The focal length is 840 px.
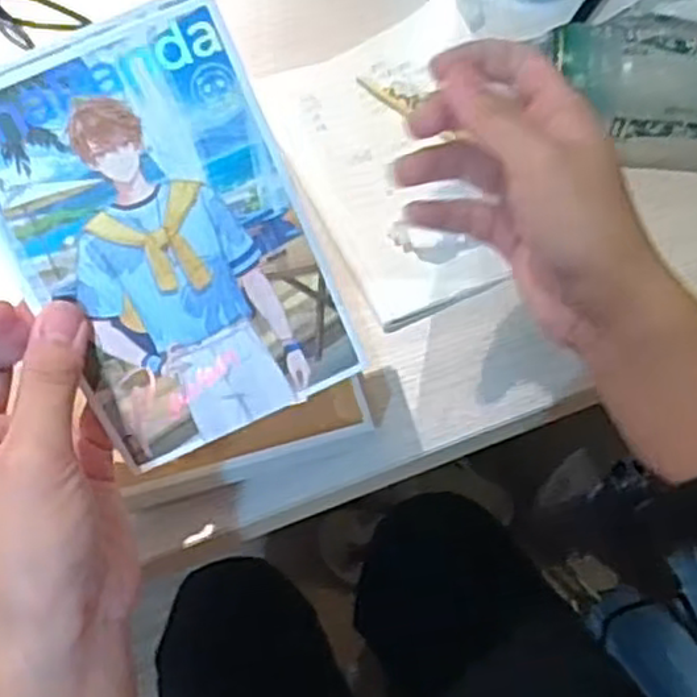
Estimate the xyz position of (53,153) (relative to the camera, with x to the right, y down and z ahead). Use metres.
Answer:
(-0.098, -0.064, 0.289)

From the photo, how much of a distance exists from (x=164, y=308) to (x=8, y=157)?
7.0cm

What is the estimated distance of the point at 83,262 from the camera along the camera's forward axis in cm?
30.0

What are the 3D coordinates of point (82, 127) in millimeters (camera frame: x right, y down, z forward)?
(-88, -73, 289)

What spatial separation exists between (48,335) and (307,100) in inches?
12.37

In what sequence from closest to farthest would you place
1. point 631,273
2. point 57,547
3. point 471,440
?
point 57,547, point 631,273, point 471,440

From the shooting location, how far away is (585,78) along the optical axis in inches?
18.78

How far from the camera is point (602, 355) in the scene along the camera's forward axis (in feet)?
1.039

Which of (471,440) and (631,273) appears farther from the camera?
(471,440)

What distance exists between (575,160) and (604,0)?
0.335 metres

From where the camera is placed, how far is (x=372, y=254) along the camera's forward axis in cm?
49.3

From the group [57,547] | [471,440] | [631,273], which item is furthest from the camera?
[471,440]

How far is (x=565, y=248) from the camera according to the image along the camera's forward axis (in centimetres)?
30.3

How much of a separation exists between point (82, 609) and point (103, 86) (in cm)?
17.3

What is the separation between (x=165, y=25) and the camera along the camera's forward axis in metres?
0.287

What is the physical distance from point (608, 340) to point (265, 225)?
0.134 meters

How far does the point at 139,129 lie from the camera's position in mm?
293

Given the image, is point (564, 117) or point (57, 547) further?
point (564, 117)

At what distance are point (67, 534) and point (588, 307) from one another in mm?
198

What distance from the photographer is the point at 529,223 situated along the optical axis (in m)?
0.309

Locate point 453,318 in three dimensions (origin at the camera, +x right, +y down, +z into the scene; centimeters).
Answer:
(6.0, -1.6, 46.9)

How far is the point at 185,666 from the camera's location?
0.717 metres

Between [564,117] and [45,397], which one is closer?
[45,397]
